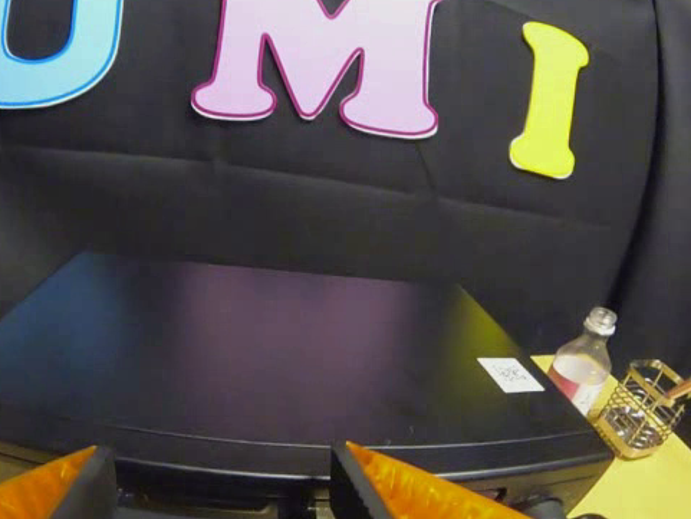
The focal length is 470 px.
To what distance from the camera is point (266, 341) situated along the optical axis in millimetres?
248

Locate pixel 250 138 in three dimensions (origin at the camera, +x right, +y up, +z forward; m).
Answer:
(-0.127, 0.195, 0.632)

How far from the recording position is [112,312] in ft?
0.804

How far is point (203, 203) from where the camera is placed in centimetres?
64.1

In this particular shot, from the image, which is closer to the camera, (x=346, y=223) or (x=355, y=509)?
(x=355, y=509)

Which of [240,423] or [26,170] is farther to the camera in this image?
[26,170]

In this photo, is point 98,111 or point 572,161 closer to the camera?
point 98,111

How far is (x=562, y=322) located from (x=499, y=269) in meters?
0.251

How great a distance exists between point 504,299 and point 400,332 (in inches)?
24.33

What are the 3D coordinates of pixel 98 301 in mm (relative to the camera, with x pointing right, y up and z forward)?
(-148, -30, 255)

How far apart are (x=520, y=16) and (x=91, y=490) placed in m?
0.906

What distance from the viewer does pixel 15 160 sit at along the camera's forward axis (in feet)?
1.752

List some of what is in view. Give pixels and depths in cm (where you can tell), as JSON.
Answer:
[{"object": "gold wire holder", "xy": [648, 410]}, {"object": "black toaster oven", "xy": [239, 357], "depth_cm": 22.7}, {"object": "small bottle", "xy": [582, 365], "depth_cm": 39.8}]

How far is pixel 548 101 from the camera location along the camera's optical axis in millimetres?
753

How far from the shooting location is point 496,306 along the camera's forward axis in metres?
0.845

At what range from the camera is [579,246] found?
2.851ft

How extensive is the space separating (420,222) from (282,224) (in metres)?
0.221

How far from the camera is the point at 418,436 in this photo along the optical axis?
18.9 cm
